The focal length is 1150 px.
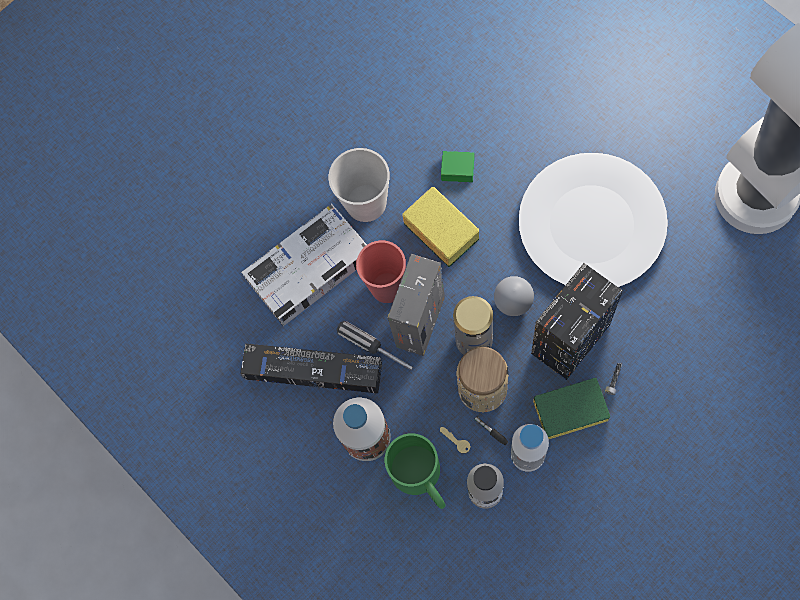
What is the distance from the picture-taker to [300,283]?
5.403ft

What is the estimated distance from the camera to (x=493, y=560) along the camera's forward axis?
1.550 meters

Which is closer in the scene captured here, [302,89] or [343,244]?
[343,244]

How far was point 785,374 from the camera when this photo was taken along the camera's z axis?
62.84 inches

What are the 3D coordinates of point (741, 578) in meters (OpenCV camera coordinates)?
(0.453, 0.370, 1.520)

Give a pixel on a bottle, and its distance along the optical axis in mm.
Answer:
(485, 485), 1454 mm

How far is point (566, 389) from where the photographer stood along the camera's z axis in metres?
1.586

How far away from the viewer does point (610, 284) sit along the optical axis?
148.1 centimetres

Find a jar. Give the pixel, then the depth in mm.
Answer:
(482, 379), 1508 mm

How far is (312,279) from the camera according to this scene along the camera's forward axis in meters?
1.647

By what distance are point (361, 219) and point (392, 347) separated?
7.84 inches

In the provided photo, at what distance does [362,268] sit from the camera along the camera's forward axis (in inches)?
63.10

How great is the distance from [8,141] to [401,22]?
0.644 m

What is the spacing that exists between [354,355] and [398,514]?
22.8 centimetres

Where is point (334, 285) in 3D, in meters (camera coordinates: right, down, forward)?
(-0.096, -0.021, 1.677)

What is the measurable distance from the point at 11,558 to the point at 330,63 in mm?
1163

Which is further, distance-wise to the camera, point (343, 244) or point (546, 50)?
point (546, 50)

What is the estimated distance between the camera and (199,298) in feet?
5.553

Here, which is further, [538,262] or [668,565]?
[538,262]
